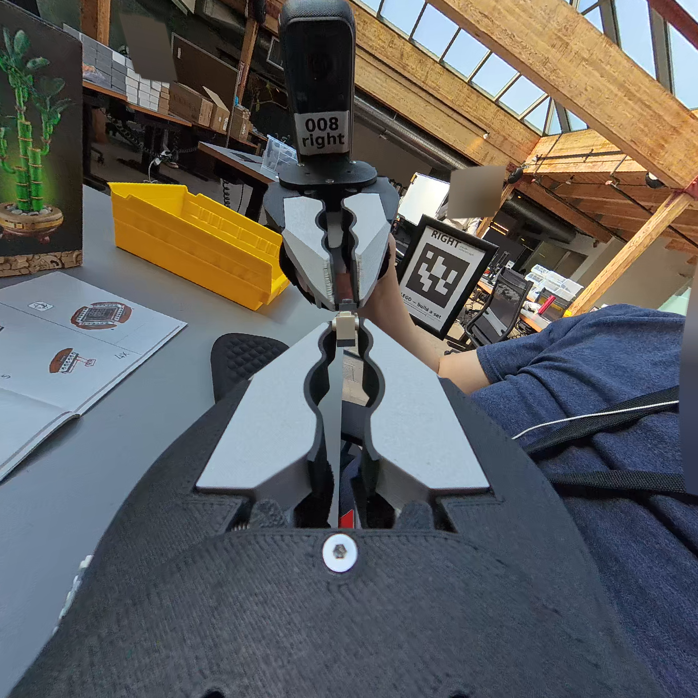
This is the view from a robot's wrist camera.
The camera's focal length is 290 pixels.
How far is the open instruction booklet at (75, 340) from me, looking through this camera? Roughly 0.326 meters from the viewpoint.
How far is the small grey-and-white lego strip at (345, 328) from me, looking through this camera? Roughly 0.127 meters from the viewpoint.
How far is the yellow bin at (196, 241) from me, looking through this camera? Roughly 0.495 meters from the viewpoint.
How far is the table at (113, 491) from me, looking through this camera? Roughly 0.232 meters from the viewpoint.
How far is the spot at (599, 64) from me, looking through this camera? Roughly 3.368 meters from the viewpoint.
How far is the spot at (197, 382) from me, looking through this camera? Roughly 0.358 meters from the viewpoint.
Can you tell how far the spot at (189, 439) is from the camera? That's 0.075 meters.
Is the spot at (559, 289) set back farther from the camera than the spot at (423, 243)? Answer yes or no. Yes.
